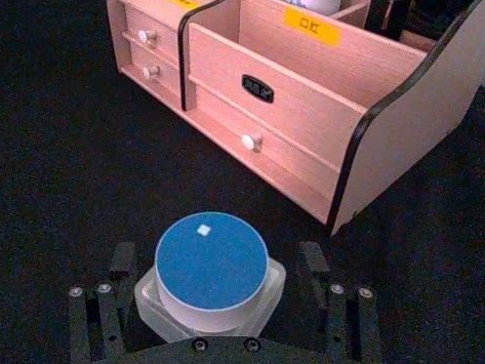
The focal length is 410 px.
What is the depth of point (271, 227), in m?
0.271
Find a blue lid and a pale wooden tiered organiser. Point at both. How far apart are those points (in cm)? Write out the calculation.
Blue lid: at (211, 255), depth ≈ 19.0 cm
Pale wooden tiered organiser: at (193, 11), depth ≈ 31.9 cm
Difference in the image plane ≈ 15.2 cm
Depth difference = 31.9 - 19.0 = 12.9 cm
Distance = √(difference in the image plane² + depth difference²) = √(15.2² + 12.9²) = 19.9 cm
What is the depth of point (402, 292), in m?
0.231
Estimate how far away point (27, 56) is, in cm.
46.7
